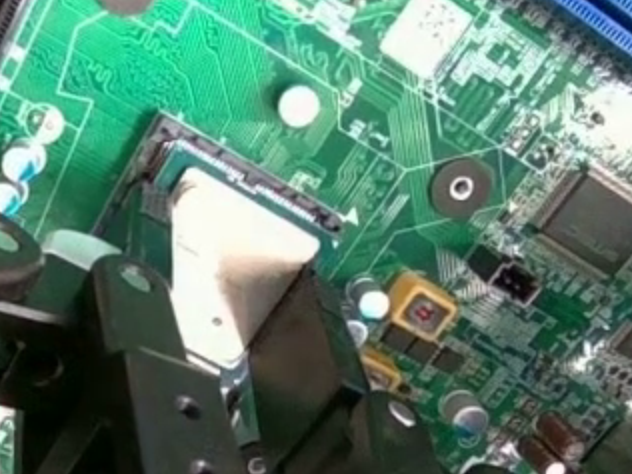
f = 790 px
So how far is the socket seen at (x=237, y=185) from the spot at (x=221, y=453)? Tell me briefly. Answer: Roughly 7.6 cm in a straight line.
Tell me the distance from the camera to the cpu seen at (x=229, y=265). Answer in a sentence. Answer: The depth is 15.3 cm.
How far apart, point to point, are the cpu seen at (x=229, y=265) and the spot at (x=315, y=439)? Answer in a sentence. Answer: The distance is about 4.1 cm.
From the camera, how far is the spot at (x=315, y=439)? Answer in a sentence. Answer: That's 12.6 cm.
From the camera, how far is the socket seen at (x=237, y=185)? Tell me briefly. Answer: 15.1 cm or so.
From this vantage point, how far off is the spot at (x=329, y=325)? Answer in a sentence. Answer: I'd estimate 14.1 cm.
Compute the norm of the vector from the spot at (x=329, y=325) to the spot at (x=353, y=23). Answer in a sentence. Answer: It comes to 5.4 cm.
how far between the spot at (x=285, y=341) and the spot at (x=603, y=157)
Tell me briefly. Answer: Roughly 7.3 cm in a straight line.
